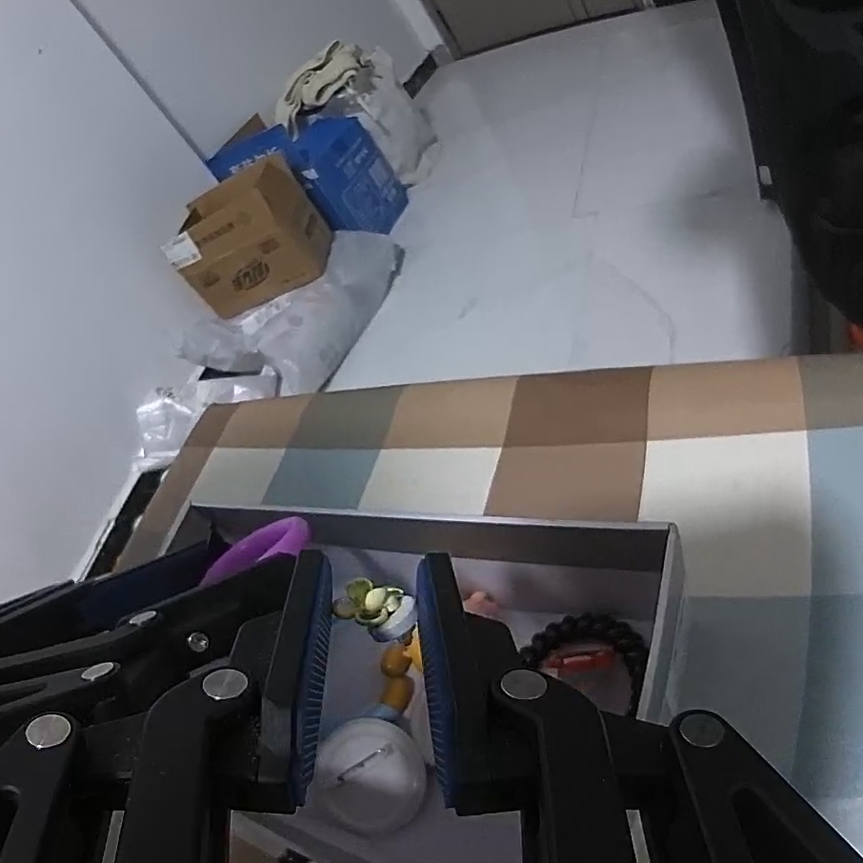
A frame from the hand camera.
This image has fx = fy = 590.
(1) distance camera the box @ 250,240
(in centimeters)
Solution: 106.2
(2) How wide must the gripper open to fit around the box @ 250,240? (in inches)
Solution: 11.5
